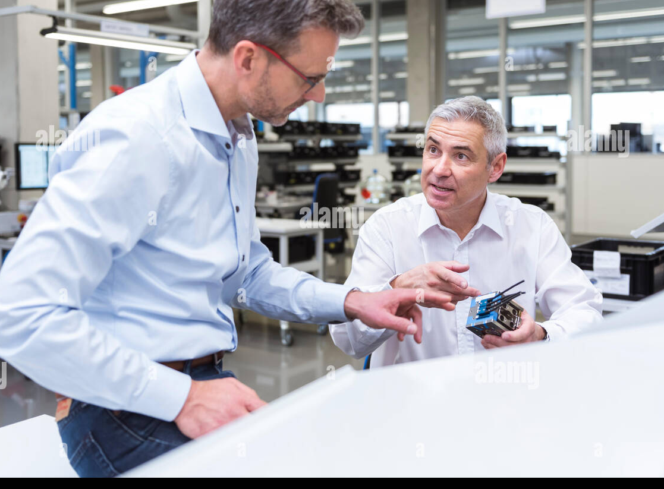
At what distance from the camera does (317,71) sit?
1.27 meters

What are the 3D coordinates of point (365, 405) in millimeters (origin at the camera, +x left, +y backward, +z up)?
(-33, -685, -158)

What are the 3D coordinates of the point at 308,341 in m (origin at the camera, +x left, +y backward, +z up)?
(0.17, -5.22, -0.73)

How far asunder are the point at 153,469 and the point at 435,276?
1.20 m

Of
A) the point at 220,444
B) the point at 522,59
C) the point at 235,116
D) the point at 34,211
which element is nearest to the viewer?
the point at 220,444

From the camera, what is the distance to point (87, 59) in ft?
49.9

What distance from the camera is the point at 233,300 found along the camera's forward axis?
1.58 metres

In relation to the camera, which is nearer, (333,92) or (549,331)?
(549,331)

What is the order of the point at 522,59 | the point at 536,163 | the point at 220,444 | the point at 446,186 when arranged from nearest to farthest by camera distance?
the point at 220,444 → the point at 446,186 → the point at 536,163 → the point at 522,59

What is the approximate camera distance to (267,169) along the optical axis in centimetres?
828

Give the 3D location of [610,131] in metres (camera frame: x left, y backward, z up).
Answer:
(-4.10, -10.30, 1.67)

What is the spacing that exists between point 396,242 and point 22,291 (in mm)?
1323

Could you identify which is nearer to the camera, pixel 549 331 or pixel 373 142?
pixel 549 331

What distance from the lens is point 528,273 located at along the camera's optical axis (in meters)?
2.12

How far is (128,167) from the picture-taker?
111cm

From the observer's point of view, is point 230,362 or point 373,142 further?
point 373,142

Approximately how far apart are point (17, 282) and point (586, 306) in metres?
1.54

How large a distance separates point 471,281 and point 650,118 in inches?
367

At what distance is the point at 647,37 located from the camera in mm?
10166

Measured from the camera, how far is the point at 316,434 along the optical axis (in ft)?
2.05

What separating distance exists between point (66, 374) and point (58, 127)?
5.79 meters

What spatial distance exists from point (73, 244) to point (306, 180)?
24.6 ft

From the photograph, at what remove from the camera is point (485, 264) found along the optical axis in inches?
83.6
